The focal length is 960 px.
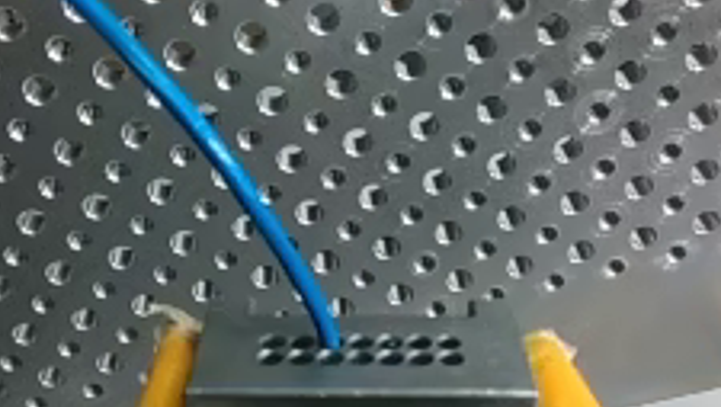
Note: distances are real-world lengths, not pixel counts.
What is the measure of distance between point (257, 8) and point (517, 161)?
0.298ft

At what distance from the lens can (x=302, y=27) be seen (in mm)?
260

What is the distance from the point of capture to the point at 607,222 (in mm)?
309

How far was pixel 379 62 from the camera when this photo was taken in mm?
268

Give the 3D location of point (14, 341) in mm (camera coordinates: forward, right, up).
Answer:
(313, -113, -45)

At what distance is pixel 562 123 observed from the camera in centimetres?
28.4

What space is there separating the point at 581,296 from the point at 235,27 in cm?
14.8

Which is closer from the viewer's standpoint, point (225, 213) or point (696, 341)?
point (225, 213)

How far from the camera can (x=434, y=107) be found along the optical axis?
278 mm

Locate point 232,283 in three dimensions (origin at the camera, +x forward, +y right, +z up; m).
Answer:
(0.307, -0.041, -0.026)

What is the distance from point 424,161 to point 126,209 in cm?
9.0

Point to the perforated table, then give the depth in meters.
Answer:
[629, 46], 0.272 meters

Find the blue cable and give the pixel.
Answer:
(149, 59)

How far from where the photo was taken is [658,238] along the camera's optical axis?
311 mm

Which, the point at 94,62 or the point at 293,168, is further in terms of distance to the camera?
the point at 293,168

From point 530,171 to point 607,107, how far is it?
29mm

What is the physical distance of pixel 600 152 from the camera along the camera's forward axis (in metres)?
0.291

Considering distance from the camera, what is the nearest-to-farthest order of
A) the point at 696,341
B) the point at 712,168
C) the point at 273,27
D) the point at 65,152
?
the point at 273,27, the point at 65,152, the point at 712,168, the point at 696,341

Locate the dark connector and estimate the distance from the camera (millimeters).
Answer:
(357, 398), 122 millimeters

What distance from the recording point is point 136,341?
0.318 m
